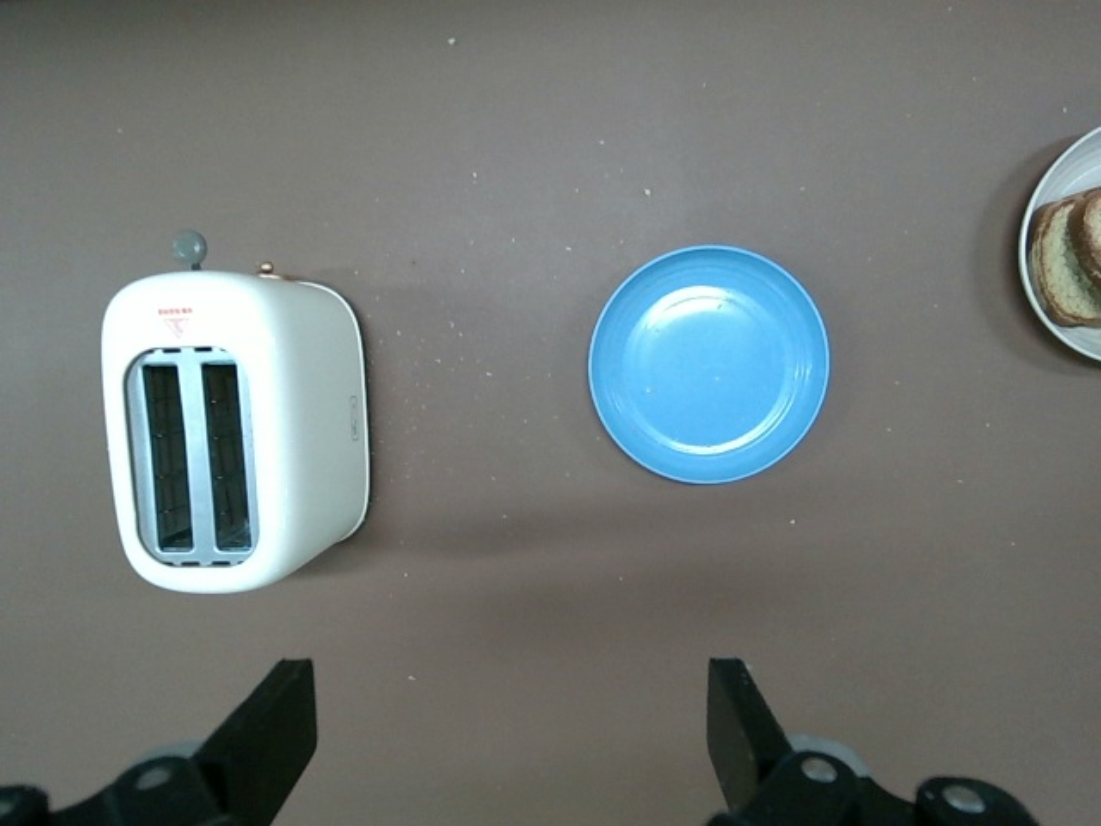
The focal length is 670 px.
How wide does the blue plate measure? Something like 19.6 centimeters.
What distance is the blue plate from the camera at? Around 56.7 centimeters.
Tell me how far into the scene the slice seen at (x=1069, y=293) sits, measured from the camera. Around 53.0 centimeters.
